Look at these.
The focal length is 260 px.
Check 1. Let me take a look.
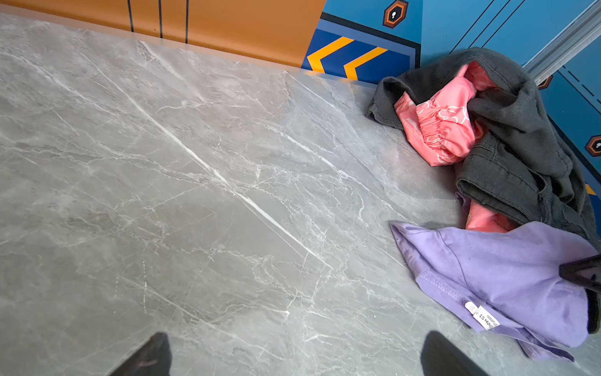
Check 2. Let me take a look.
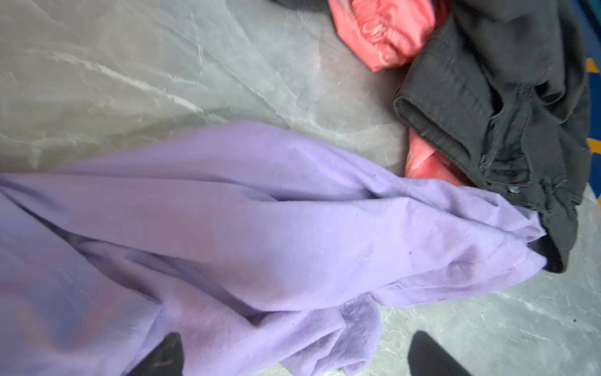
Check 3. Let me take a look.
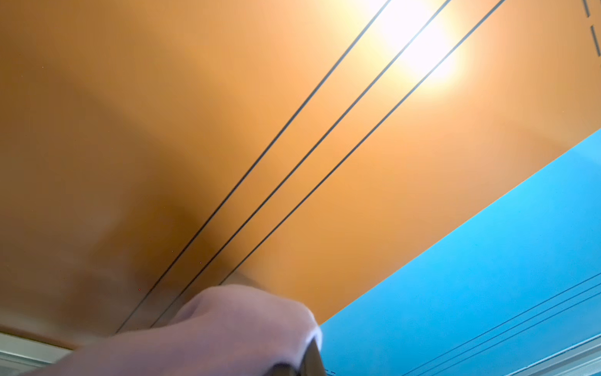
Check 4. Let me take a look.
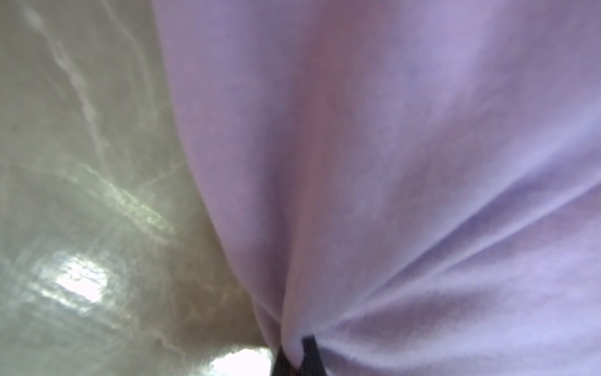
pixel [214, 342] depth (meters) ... 0.09
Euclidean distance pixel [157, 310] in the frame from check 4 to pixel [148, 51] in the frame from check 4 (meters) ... 0.07
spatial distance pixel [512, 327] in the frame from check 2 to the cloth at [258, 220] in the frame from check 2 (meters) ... 0.33
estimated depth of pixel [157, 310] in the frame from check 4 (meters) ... 0.08
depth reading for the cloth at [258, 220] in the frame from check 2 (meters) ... 0.16
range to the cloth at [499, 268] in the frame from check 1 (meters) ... 0.33
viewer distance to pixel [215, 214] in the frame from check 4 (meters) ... 0.08
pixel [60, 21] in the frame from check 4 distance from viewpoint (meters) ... 0.07
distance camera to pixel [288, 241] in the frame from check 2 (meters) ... 0.16
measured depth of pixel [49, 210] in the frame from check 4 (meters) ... 0.07
